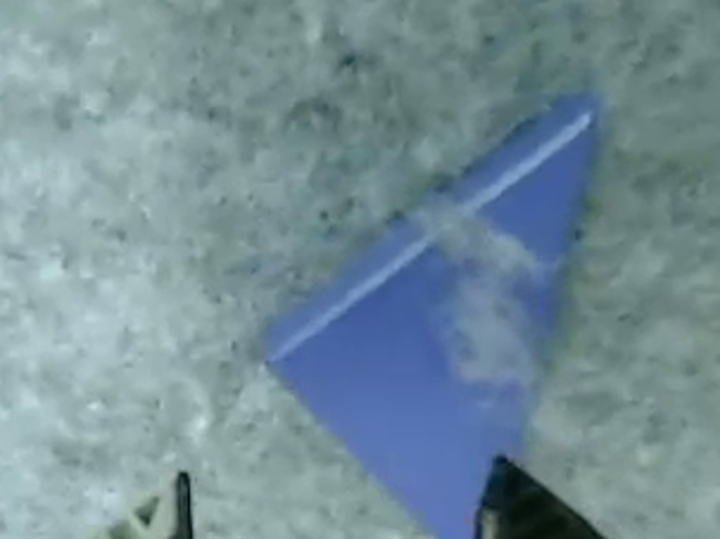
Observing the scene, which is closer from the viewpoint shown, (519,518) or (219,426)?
(519,518)

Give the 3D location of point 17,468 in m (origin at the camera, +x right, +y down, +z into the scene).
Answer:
(-0.047, 0.027, 0.144)

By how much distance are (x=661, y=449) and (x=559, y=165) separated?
0.047m

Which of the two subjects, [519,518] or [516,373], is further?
[516,373]

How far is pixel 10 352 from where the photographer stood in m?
0.137

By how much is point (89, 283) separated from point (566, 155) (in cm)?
6.1

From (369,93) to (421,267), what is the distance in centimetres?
2.3

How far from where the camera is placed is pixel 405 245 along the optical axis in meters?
0.135

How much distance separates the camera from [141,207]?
0.431 ft

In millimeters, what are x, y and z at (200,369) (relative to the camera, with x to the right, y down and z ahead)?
(-21, 13, 141)

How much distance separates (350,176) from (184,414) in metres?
0.040

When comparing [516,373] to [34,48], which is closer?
[34,48]

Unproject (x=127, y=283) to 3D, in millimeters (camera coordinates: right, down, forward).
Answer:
(-29, 2, 135)

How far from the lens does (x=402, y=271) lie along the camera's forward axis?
135mm

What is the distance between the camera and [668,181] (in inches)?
5.38

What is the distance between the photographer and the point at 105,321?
0.448 ft

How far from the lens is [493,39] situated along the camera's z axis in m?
0.128

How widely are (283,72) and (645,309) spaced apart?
0.057m

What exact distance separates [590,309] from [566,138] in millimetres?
24

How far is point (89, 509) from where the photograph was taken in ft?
0.483

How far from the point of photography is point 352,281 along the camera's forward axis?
0.136 metres
